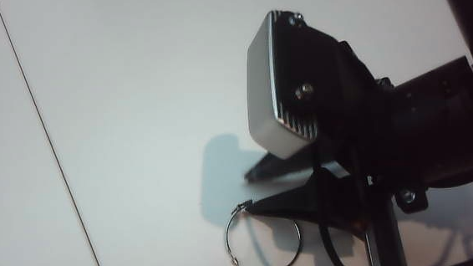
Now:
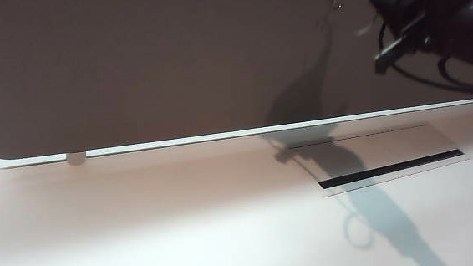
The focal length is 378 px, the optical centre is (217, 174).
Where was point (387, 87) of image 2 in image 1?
out of view
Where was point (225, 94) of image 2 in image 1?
out of view
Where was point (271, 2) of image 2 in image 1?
out of view
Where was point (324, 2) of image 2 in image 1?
out of view
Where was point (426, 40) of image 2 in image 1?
moved
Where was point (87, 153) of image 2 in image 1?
out of view
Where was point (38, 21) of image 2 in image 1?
out of view
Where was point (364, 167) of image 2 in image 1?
out of view
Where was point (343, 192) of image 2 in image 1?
out of view
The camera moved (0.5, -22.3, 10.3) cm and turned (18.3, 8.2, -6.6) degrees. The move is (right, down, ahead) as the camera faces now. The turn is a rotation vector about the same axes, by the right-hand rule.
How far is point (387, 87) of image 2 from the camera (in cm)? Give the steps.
Match in image 1: out of view, so can't triangulate
Depth: about 66.8 cm
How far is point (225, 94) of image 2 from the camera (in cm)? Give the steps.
Match in image 1: out of view, so can't triangulate
Depth: about 50.2 cm
